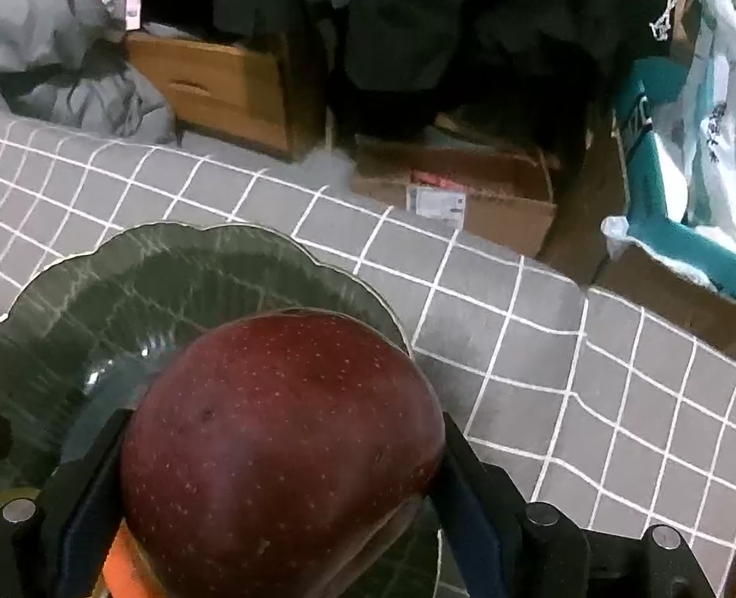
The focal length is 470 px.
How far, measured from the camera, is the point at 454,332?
0.231 metres

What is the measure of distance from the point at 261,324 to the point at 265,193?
0.194 m

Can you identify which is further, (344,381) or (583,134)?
(583,134)

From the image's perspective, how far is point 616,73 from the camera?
398 millimetres

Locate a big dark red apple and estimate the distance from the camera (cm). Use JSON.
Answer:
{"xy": [278, 470], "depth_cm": 6.9}

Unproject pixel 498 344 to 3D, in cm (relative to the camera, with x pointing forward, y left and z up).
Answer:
(22.7, -6.5, -2.2)

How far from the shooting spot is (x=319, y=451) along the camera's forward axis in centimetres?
7.1

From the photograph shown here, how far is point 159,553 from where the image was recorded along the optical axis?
6.9 cm

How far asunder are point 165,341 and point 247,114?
1.940 feet

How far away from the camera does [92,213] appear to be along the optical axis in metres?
0.269

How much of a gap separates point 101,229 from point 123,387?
11.1cm

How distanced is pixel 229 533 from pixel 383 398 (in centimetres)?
3.5

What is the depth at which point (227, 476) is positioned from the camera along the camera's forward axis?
0.068 meters

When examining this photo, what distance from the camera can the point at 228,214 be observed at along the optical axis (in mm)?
263

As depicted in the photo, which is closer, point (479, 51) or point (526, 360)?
point (526, 360)

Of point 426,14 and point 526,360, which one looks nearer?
point 526,360

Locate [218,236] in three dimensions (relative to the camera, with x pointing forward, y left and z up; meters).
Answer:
(0.227, 0.075, 0.032)

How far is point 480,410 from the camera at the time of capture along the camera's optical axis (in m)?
0.213
